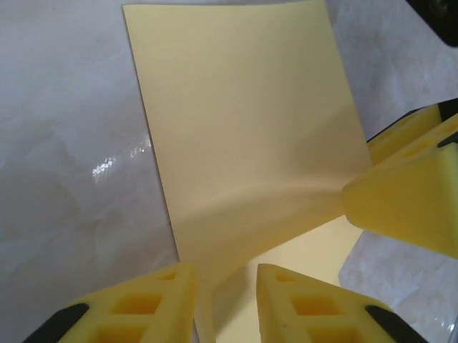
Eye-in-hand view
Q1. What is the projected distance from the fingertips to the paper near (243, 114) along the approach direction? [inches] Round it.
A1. 3 inches

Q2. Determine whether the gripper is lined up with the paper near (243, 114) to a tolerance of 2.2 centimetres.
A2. no

